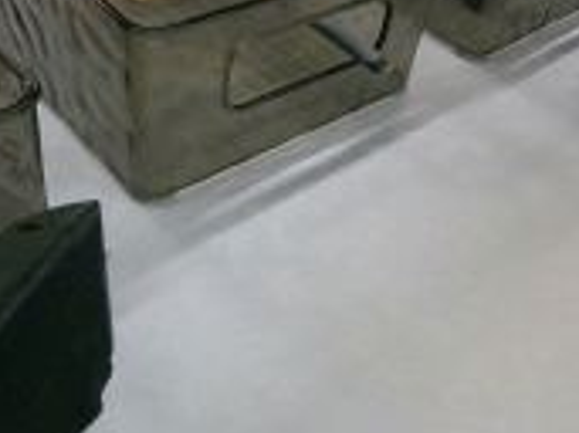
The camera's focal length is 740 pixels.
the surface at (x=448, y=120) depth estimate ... 339 mm
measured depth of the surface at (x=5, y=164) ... 200 mm
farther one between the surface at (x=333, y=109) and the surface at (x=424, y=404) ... the surface at (x=333, y=109)
